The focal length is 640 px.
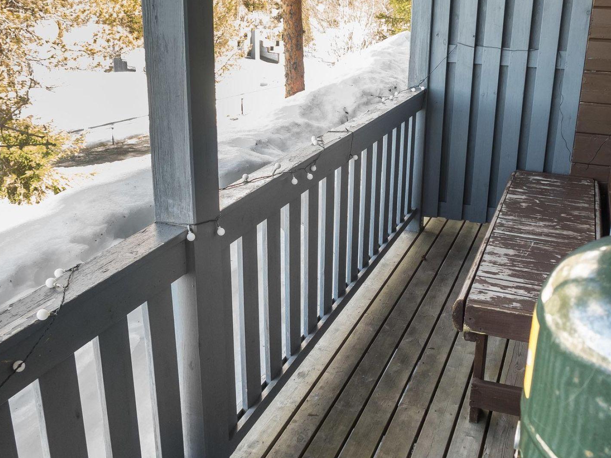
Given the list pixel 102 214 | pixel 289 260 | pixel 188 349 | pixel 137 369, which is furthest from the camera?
pixel 102 214

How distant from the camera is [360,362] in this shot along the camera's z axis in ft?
9.21

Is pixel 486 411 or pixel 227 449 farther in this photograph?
pixel 486 411

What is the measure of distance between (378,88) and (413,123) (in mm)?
4495

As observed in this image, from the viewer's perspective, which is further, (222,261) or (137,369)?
(137,369)

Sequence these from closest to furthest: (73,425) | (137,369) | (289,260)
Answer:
(73,425) < (289,260) < (137,369)

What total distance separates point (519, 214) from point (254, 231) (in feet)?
5.37

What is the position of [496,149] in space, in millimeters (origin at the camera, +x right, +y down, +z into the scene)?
(1261, -523, 4114)

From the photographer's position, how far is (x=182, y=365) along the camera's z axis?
1.81m

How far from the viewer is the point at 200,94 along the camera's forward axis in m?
1.62

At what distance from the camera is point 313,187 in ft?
8.29

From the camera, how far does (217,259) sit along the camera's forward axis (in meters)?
1.81

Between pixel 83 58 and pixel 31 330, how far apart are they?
3518 millimetres

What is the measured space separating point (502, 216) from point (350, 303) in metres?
0.89

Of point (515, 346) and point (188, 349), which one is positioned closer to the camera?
point (188, 349)

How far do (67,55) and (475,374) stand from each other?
3371 millimetres

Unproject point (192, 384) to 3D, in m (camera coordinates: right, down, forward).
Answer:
(-0.31, 0.44, 1.82)

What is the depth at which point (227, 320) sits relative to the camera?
1950 mm

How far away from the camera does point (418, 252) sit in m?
3.94

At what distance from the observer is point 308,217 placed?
2589 millimetres

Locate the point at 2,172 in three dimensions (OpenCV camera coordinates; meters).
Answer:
(-1.75, -0.33, 3.82)

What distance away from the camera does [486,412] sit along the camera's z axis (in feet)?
8.05

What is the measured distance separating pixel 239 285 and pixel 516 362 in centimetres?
142
